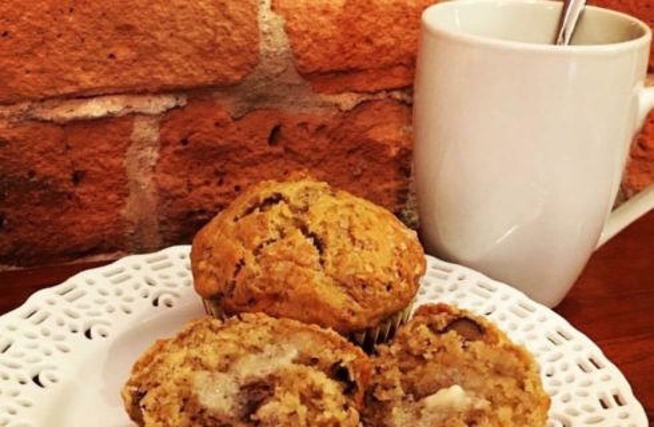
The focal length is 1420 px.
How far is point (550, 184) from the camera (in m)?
0.50
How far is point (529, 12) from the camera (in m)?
0.54
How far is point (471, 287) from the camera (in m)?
0.52
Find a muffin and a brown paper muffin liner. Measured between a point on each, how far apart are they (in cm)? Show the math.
Muffin: pixel (308, 259), depth ≈ 47.3 cm
Brown paper muffin liner: pixel (359, 336), depth ≈ 47.9 cm
Difference in the image plane ≈ 3.1 cm
Depth difference = 47.9 − 47.3 = 0.6 cm
Total distance = √(difference in the image plane² + depth difference²) = √(3.1² + 0.6²) = 3.2 cm
